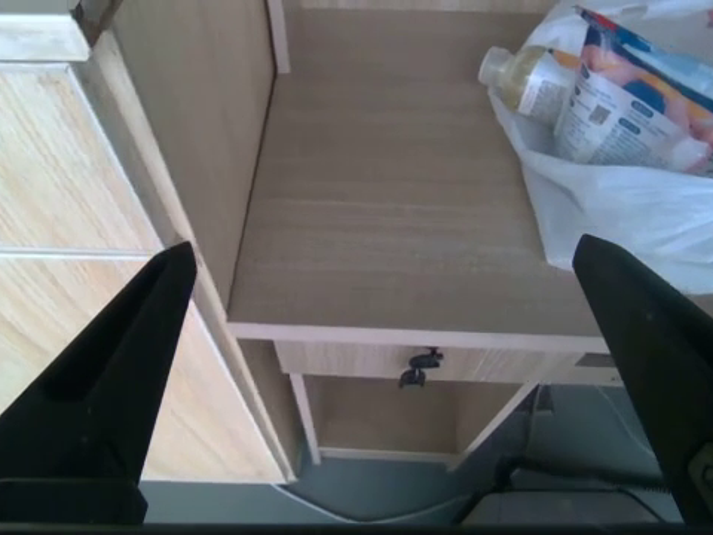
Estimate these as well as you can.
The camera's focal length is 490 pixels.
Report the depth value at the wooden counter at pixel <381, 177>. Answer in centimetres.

48 cm.

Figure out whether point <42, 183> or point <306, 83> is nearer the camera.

Point <42, 183>.

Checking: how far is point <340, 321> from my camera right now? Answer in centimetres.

39 cm.

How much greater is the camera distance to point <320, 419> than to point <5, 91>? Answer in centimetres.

68 cm.

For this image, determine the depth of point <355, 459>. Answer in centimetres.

98 cm.

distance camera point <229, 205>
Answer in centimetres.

39 cm.

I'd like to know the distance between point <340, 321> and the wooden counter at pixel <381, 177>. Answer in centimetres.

16 cm.

